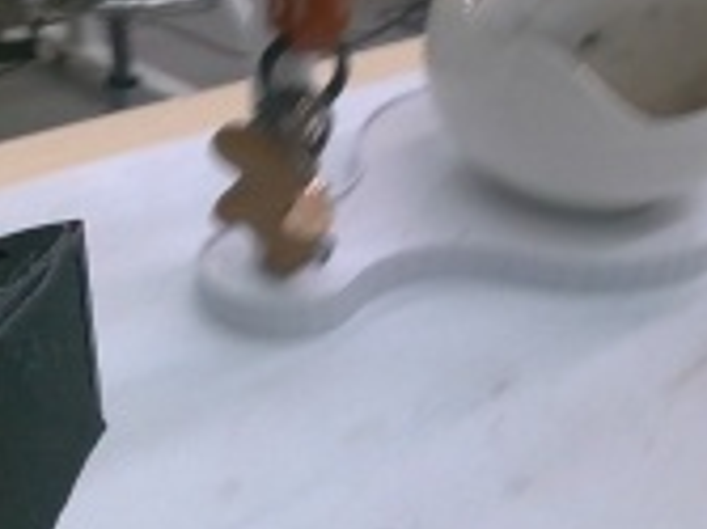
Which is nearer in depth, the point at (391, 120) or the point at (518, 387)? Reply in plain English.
The point at (518, 387) is in front.

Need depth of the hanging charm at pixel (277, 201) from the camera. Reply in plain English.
I'd estimate 30.6 centimetres.

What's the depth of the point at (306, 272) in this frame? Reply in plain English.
Depth: 32.5 centimetres.

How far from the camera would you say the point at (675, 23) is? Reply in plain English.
Close to 32.8 centimetres.

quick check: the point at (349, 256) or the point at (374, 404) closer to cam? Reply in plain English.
That's the point at (374, 404).

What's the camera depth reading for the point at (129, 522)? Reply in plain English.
I'd say 24.5 centimetres.

